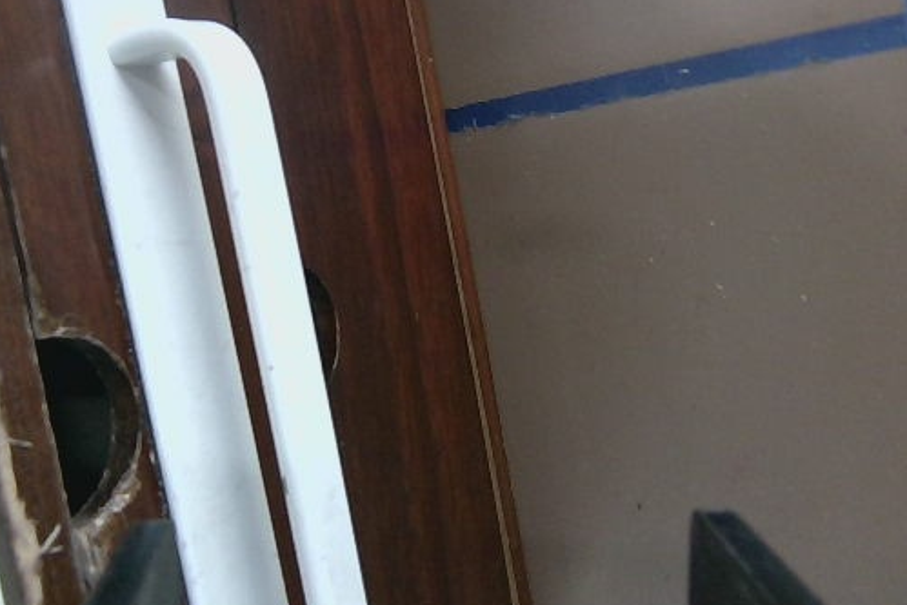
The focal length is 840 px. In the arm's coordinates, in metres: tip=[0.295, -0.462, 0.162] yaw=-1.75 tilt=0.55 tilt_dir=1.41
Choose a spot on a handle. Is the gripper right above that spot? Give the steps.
Handle: at (137, 117)
Going straight down, the gripper lands at: (644, 341)
Error right in the picture ≈ -0.071 m
Error up in the picture ≈ 0.080 m
Picture right, in the arm's axes = (cos(yaw), sin(yaw)) = (cos(-1.75), sin(-1.75)) = (-0.178, -0.984)
Picture up, in the arm's axes = (-sin(yaw), cos(yaw)) = (0.984, -0.178)
Move = error right × picture right + error up × picture up = -0.071 × (-0.178, -0.984) + 0.080 × (0.984, -0.178) = (0.091, 0.056) m
Goal = tip + move = (0.295, -0.462) + (0.091, 0.056) = (0.386, -0.406) m
Length of the move = √(0.091² + 0.056²) = 0.107 m
Lined up (within 0.02 m)? 0.107 ≥ 0.02, so no
